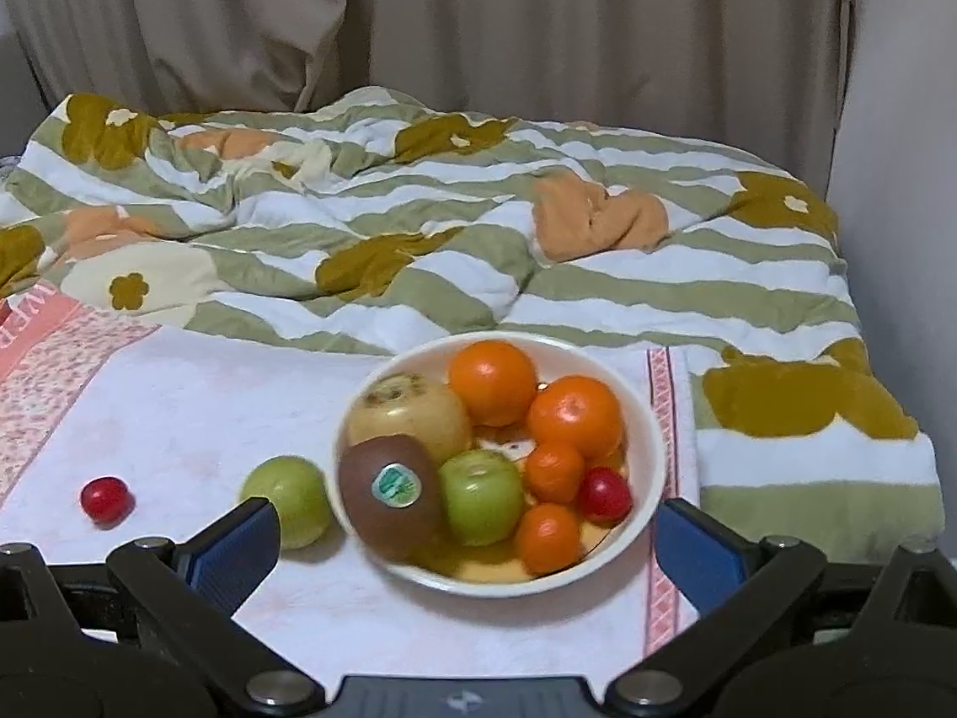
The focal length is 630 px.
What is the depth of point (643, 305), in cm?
81.6
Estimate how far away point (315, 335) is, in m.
0.744
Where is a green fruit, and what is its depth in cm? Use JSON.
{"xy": [291, 483], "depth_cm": 33.5}
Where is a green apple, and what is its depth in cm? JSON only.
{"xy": [483, 490], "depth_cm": 32.1}
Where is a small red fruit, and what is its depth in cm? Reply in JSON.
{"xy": [605, 494], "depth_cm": 33.9}
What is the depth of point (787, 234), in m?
0.898
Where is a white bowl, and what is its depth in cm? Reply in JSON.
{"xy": [553, 357], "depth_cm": 42.9}
